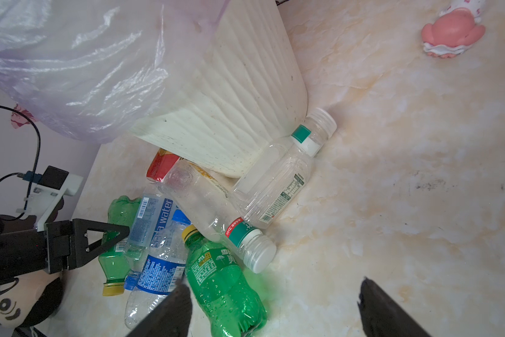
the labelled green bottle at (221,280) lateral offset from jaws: 67 millimetres to the left
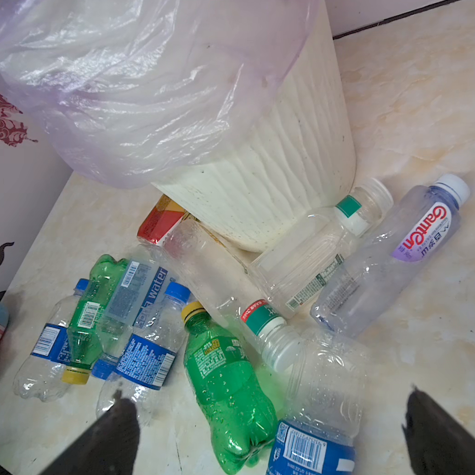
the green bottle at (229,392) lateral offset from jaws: 42 millimetres to the left
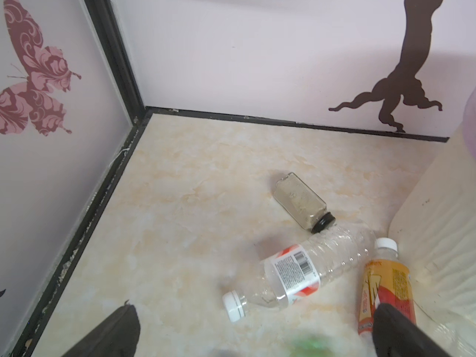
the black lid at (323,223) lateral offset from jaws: 109 millimetres to the right
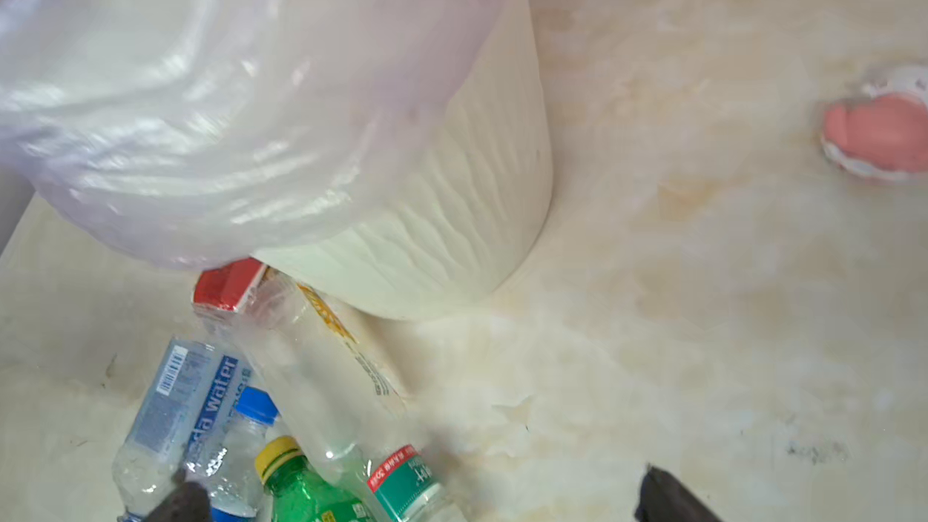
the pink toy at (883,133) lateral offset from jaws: 262 millimetres to the right
